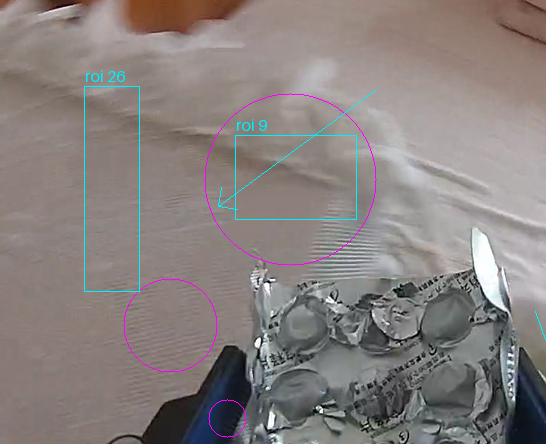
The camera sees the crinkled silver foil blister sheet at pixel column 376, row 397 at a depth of 10 cm.
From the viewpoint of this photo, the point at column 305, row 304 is 12 cm away.
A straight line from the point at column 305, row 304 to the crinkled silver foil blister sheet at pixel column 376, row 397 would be 3 cm long.
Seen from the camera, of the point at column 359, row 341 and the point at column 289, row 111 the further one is the point at column 289, row 111.
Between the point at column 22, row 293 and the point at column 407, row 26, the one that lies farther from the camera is the point at column 407, row 26.
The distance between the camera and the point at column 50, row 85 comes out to 32 cm.
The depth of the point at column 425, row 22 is 99 cm.
